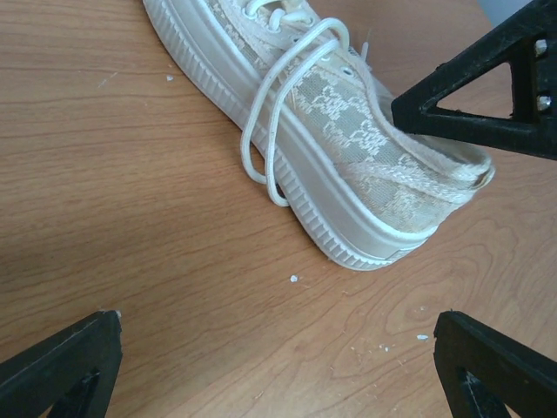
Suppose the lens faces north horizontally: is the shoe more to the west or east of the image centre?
east
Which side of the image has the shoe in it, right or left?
right
